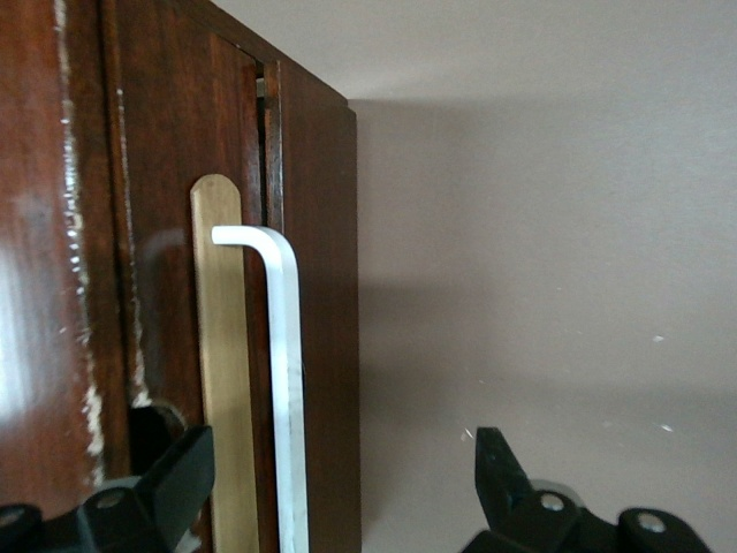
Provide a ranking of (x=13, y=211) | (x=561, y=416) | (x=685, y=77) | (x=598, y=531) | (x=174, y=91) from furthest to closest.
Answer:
(x=561, y=416) → (x=685, y=77) → (x=174, y=91) → (x=13, y=211) → (x=598, y=531)

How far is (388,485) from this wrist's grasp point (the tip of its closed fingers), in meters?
0.20

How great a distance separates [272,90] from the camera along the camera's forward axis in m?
0.21

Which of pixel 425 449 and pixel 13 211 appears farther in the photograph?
pixel 425 449

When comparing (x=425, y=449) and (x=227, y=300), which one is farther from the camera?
(x=425, y=449)

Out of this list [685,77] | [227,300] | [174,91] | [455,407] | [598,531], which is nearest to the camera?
[598,531]

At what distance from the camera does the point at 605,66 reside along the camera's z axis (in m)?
0.26

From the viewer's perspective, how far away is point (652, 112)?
25.8cm

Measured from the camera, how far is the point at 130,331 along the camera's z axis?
0.15 meters

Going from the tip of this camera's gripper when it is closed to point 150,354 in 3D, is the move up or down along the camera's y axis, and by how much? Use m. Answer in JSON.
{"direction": "up", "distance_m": 0.037}

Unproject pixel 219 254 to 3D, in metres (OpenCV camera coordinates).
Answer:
(-0.061, -0.011, 0.179)

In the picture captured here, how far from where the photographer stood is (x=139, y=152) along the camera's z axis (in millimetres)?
148

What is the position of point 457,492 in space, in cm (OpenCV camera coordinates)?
(6.2, 15.4, 32.3)

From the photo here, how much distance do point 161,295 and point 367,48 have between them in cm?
24.0

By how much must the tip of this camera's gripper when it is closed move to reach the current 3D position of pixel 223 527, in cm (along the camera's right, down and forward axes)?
(-5.0, 3.7, 1.5)

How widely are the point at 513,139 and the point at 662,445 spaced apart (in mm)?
212

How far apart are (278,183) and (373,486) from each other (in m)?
0.25

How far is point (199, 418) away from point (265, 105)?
141 mm

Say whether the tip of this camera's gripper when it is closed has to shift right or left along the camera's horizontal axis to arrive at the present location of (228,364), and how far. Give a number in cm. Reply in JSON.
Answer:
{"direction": "left", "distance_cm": 4.9}

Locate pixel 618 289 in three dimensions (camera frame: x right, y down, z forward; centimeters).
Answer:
(15.2, 0.5, 27.4)

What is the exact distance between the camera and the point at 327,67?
32.4cm

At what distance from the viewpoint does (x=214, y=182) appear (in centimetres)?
17.9

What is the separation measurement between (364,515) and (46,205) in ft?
1.04

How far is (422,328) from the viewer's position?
0.32 m

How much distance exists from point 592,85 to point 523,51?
1.87 inches

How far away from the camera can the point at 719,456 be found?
26.4 cm

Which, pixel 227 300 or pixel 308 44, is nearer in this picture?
pixel 227 300
